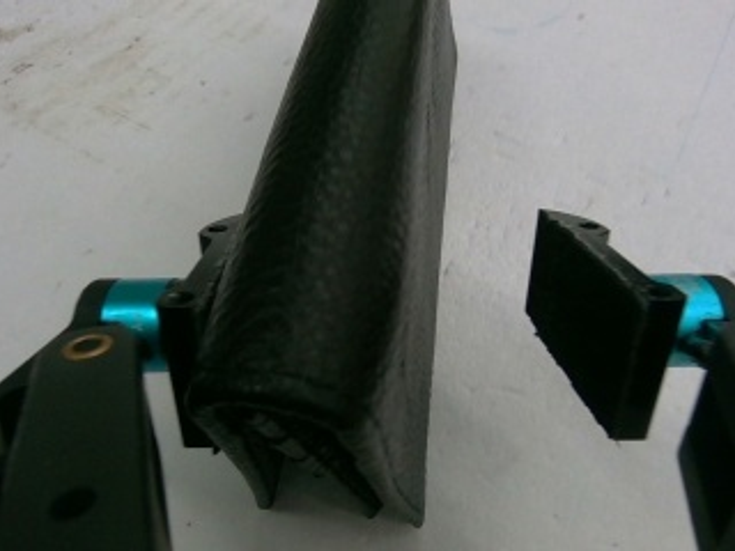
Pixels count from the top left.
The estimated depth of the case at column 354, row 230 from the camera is 7.7 cm.
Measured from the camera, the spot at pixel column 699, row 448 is 7.3 cm away.
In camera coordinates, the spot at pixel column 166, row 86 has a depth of 21.0 cm.
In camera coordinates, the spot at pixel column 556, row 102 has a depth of 20.4 cm.
